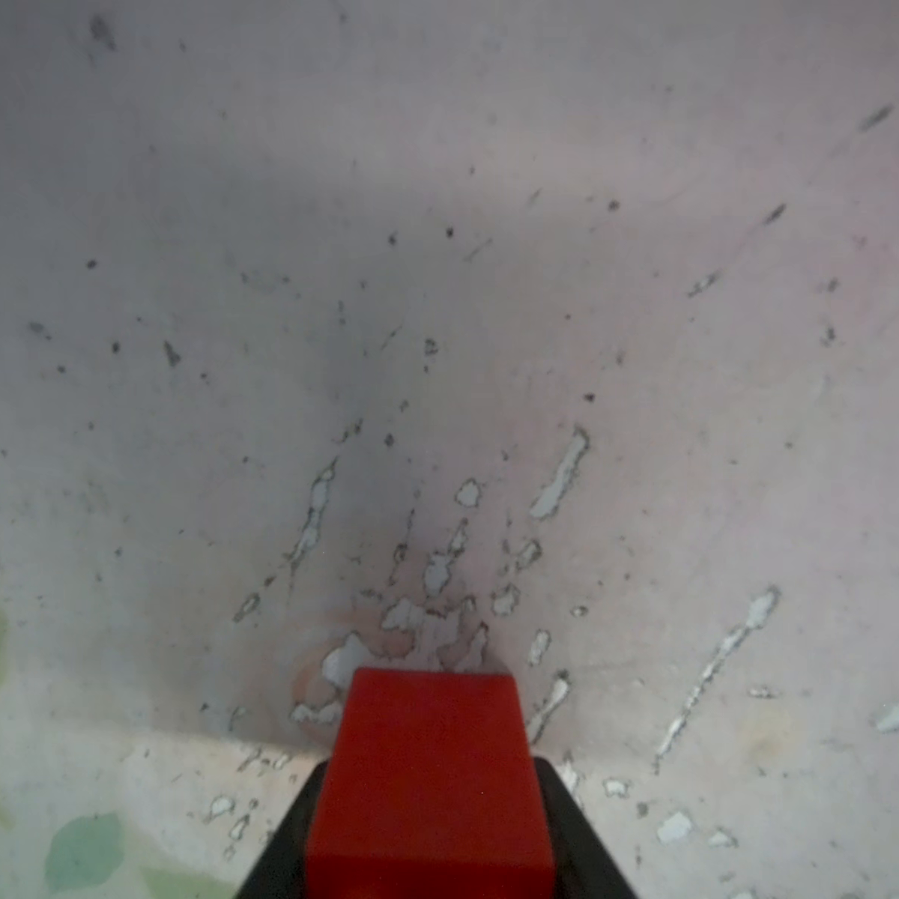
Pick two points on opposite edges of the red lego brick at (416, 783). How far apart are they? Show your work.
True span ~ 3.2 cm
Edges: (324, 783), (539, 783)
Span in the image = 539 - 324 = 215 px
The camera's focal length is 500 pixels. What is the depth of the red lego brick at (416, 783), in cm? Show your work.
Depth = focal length * true span / span in the image = 500 * 3.2 / 215 = 7.4 cm
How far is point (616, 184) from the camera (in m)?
0.08
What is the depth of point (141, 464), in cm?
9.1
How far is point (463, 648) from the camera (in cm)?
9.7
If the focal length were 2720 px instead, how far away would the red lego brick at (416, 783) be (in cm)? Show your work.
Depth = focal length * true span / span in the image = 2720 * 3.2 / 215 = 40.5 cm
